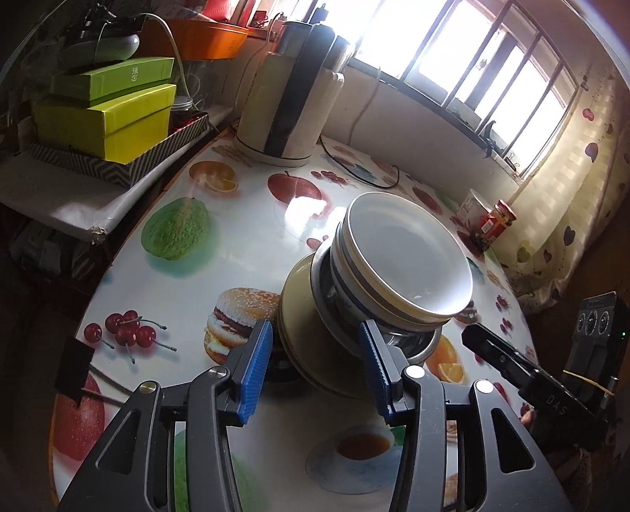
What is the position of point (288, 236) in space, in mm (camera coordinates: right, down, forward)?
(-28, -32, 276)

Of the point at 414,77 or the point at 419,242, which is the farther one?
the point at 414,77

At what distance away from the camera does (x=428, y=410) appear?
5.4cm

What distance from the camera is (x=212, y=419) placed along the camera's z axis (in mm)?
54

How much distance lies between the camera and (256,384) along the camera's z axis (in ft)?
0.271

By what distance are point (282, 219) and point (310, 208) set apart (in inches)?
2.03

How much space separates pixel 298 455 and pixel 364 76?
2.250 ft

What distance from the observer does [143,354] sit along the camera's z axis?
0.465ft

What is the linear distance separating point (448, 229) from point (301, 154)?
370mm

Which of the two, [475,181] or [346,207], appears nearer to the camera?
[346,207]

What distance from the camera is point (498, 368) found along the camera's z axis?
124 millimetres

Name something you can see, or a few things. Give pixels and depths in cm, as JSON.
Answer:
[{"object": "red-lidded jar", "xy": [498, 221], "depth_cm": 44.1}, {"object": "steel bowl", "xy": [425, 347], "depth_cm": 16.9}, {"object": "cream electric kettle", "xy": [284, 110], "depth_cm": 24.8}, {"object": "fruit-print table", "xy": [256, 221], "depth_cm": 27.2}, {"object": "white cup", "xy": [471, 205], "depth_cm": 52.9}]

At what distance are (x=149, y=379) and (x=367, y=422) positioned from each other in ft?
0.594

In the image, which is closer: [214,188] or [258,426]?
[258,426]

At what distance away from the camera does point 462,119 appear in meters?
0.515

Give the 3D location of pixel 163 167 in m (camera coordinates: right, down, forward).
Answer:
(-0.221, -0.143, 0.286)

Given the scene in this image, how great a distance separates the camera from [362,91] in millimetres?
477

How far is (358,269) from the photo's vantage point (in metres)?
0.134
